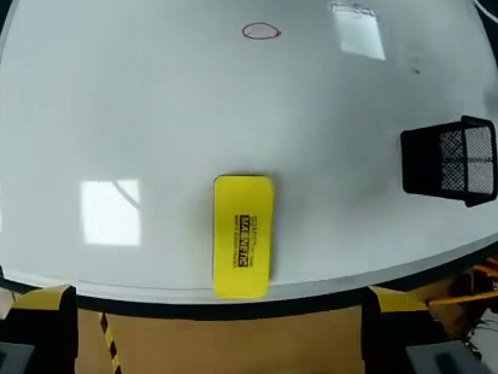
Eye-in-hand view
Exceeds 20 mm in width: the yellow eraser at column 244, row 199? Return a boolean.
true
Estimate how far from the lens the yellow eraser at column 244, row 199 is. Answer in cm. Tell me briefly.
The camera sees the yellow eraser at column 244, row 199 at a depth of 21 cm.
